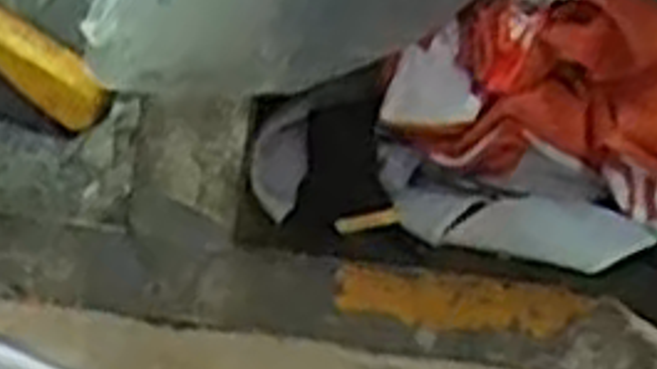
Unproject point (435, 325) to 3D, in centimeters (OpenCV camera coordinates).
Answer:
(4.5, 5.9, 60.5)

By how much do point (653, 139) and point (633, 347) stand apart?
8.8cm

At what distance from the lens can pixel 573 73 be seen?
608mm

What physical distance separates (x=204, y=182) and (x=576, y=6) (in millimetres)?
166

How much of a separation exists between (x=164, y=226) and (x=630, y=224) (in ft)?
0.647

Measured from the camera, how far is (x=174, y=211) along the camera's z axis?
1.899 ft

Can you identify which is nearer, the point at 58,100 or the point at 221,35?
the point at 221,35

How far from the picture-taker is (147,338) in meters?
0.624

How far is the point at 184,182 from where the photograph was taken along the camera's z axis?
0.572 meters

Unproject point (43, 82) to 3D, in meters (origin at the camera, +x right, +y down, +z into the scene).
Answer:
(-0.121, -0.043, 0.608)

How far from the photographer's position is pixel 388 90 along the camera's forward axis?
0.612 m

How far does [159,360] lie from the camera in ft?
2.078

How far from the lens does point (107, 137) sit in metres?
0.614

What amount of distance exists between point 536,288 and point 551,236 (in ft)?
0.076

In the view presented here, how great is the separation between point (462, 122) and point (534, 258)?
6.7cm

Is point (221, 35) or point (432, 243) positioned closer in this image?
point (221, 35)

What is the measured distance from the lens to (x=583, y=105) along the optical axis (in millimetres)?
614

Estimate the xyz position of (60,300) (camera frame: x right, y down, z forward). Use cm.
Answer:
(-11.5, 5.0, 61.0)

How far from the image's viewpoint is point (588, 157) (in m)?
0.627

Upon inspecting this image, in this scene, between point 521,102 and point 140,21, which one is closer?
point 140,21

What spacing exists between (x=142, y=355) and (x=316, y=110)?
134 mm
